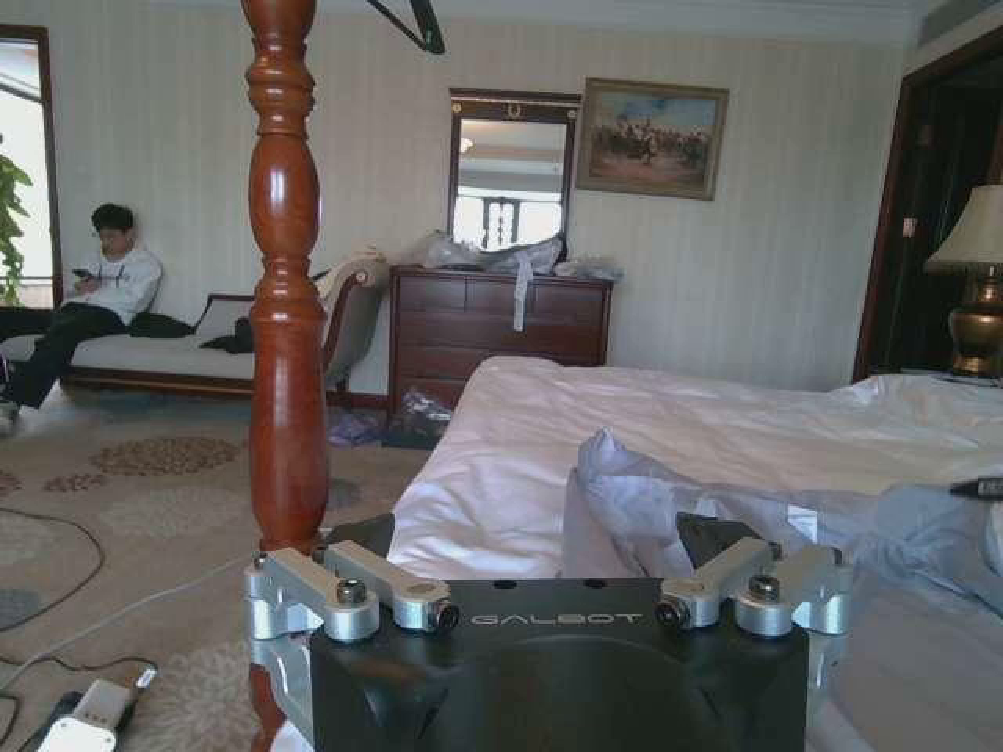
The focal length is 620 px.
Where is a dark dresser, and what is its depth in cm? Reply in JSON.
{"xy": [450, 317], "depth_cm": 329.7}
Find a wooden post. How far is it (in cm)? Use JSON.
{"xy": [284, 195], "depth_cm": 69.7}
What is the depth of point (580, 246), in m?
3.702
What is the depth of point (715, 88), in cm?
351.3
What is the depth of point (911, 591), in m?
0.563
